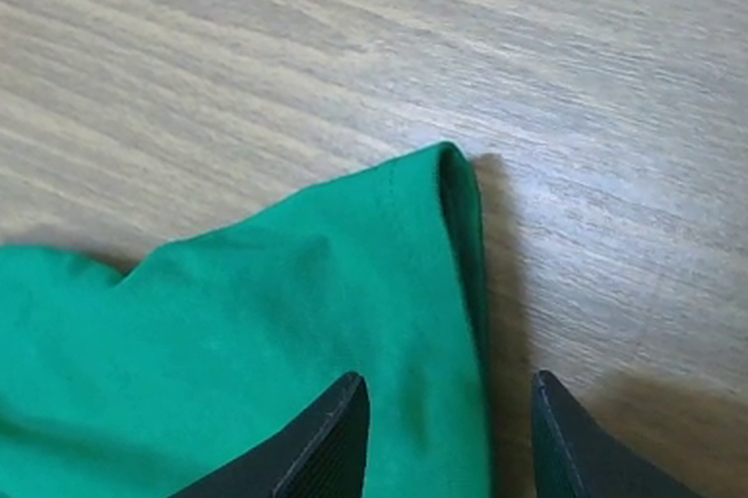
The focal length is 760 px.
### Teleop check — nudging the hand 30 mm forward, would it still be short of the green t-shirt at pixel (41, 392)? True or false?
true

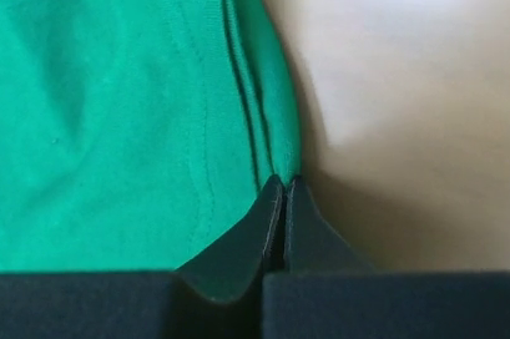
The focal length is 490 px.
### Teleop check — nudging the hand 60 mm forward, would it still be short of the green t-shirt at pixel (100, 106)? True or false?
false

